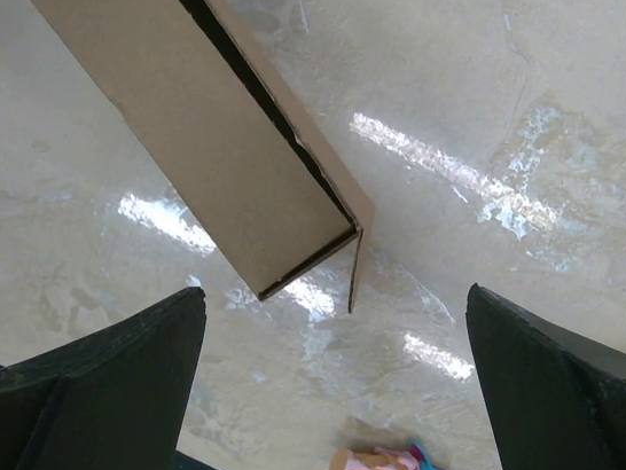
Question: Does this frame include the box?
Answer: yes

